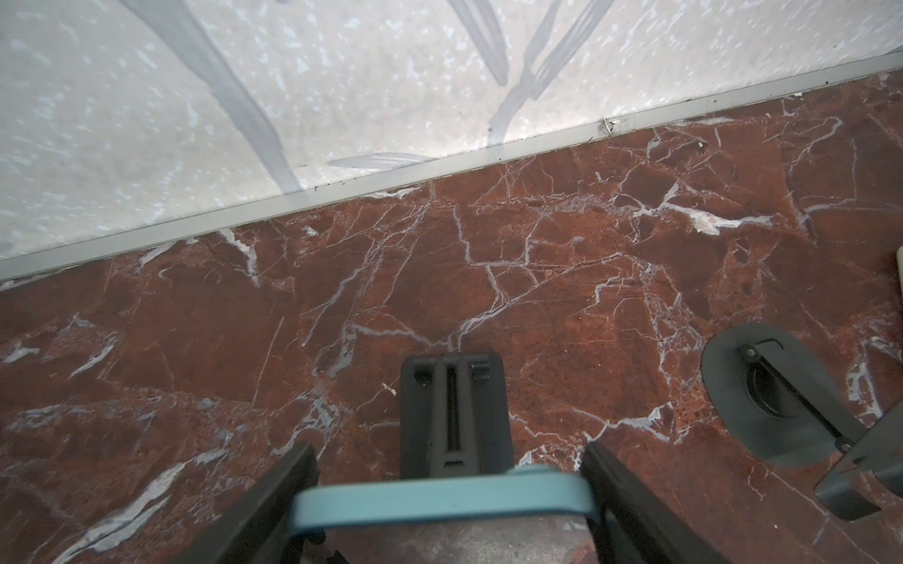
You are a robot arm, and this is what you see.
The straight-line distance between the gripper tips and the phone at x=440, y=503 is 1 inch.
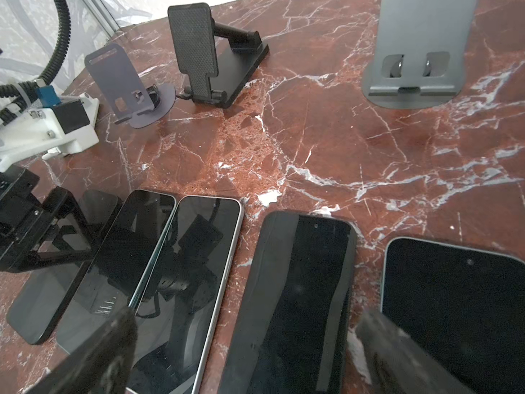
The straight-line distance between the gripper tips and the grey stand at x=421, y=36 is 9 inches.
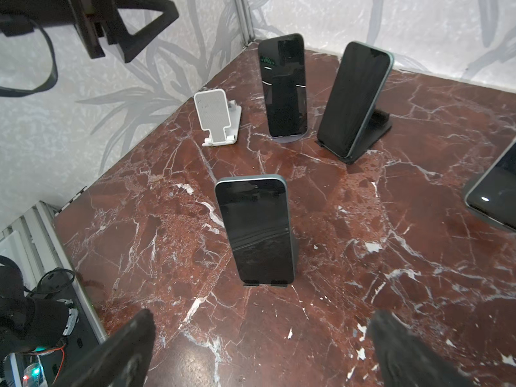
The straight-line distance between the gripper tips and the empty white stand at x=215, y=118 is 16 inches.
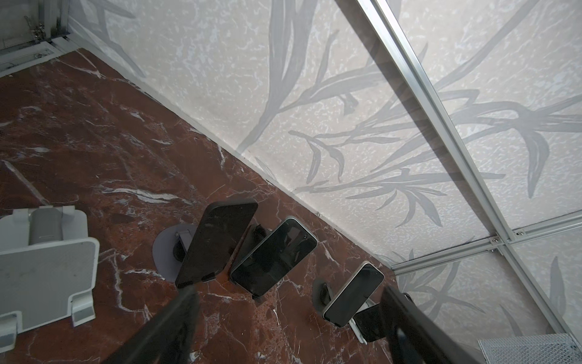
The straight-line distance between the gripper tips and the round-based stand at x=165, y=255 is 11 inches.
